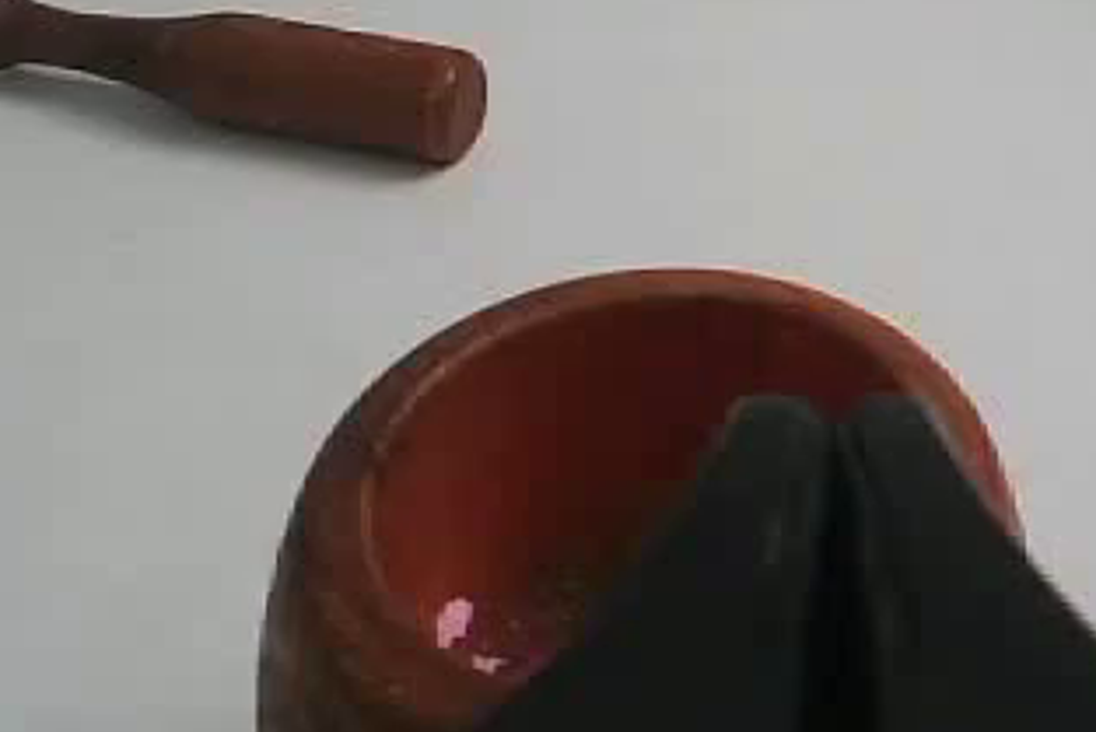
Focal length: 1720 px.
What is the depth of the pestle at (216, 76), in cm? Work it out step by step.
True size ≈ 3.1 cm
Endpoints: (208, 124), (229, 11)
Size in pixels = √((229 - 208)² + (124 - 11)²) = 115 px
Depth = focal length · true size / size in pixels = 1720 · 3.1 / 115 = 46.4 cm
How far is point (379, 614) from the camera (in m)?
0.189
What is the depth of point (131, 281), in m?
0.413
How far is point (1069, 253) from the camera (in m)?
0.443
